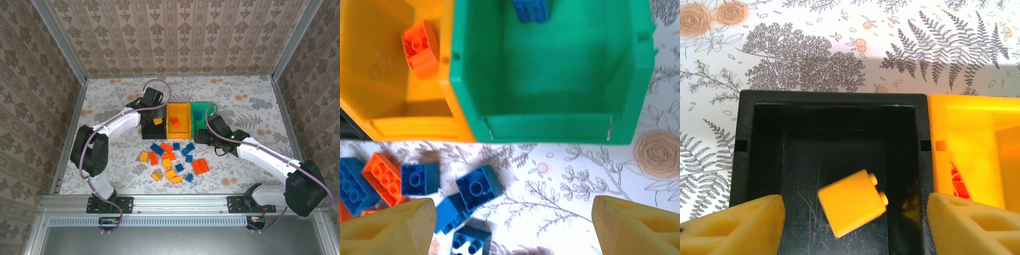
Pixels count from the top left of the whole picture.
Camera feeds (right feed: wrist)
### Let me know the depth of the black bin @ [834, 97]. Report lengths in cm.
approximately 13 cm

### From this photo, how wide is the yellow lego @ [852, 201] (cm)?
approximately 4 cm

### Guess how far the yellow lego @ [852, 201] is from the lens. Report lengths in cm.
approximately 16 cm

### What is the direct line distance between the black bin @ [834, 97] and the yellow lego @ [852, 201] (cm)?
approximately 8 cm

